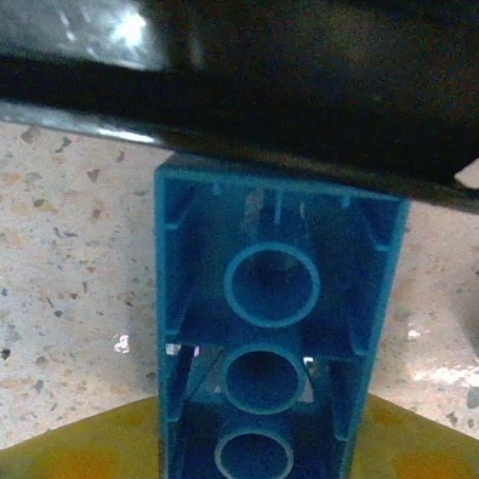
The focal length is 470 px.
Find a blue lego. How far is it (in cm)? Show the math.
Pixel: (277, 262)
Opposite edges: (157, 335), (368, 376)
Span in pixels = sqrt((368 - 157)**2 + (376 - 335)**2) = 215 px
Real span ~ 3.1 cm
Depth = focal length * real span / span in pixels = 470 * 3.1 / 215 = 6.8 cm
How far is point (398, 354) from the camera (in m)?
0.09
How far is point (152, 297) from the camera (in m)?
0.09
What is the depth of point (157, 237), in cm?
6.2
